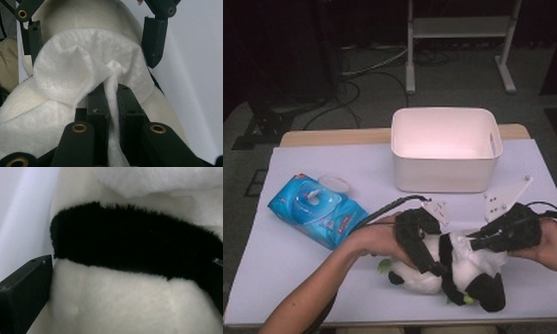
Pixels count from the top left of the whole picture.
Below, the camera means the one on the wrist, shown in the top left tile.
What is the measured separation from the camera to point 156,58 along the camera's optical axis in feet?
0.538

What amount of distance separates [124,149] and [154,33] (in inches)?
4.20

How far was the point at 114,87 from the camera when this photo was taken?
4.14 inches

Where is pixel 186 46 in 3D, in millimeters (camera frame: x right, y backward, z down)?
(105, -280, -52)

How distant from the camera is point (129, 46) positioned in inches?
4.97

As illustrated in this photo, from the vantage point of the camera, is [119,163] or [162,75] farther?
[162,75]

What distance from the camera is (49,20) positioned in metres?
0.156

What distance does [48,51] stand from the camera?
0.351 ft

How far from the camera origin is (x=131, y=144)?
0.257 ft

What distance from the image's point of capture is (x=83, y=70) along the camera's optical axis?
10.5 centimetres

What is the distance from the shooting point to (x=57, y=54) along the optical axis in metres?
0.107

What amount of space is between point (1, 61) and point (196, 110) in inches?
13.59

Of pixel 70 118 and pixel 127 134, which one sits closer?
pixel 127 134

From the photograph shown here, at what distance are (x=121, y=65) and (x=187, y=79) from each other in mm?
160

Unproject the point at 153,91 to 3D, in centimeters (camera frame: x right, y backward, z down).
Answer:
(3.2, -14.9, 0.6)

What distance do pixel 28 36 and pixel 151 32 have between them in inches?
3.83

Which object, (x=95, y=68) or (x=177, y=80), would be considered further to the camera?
(x=177, y=80)
